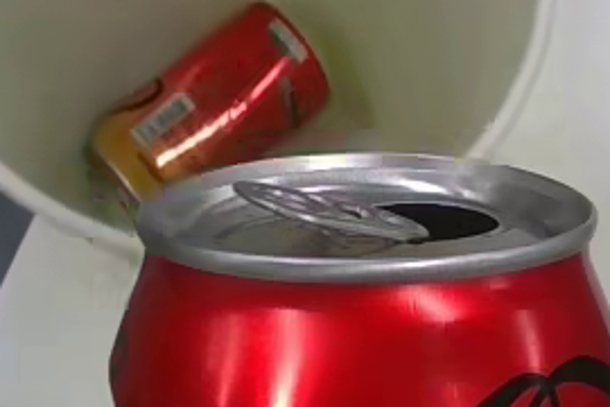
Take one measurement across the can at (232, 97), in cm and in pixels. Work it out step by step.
Physical size ≈ 13.8 cm
Endpoints: (99, 196), (307, 43)
Size in the image = √((307 - 99)² + (196 - 43)²) = 258 px
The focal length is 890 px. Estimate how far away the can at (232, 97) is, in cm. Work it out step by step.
Distance from the camera = focal length × physical size / size in the image = 890 × 13.8 / 258 = 47.6 cm
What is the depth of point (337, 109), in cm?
52.4
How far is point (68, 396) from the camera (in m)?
0.478
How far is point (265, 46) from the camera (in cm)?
47.8
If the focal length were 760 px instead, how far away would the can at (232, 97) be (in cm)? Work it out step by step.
Distance from the camera = focal length × physical size / size in the image = 760 × 13.8 / 258 = 40.7 cm
